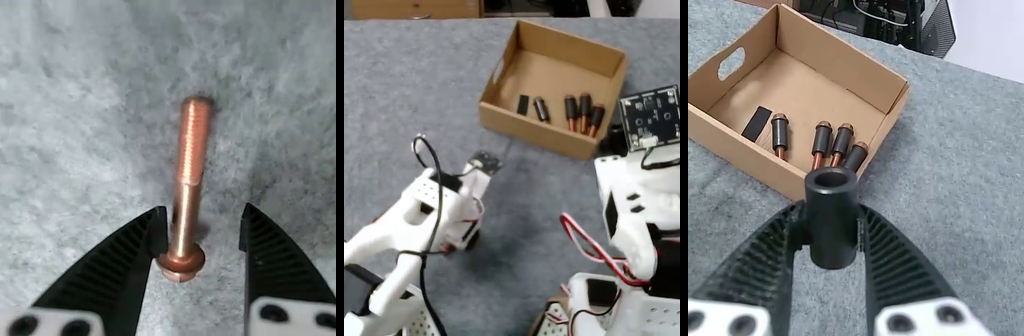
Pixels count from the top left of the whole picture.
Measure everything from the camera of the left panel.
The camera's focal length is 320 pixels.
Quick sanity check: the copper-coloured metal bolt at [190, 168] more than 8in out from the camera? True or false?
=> False
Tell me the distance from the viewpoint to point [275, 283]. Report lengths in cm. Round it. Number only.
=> 9
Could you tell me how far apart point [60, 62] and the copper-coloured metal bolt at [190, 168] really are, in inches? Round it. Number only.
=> 2
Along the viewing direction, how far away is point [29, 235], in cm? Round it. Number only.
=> 14
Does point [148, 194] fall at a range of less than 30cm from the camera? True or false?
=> True
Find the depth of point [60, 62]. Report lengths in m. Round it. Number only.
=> 0.10
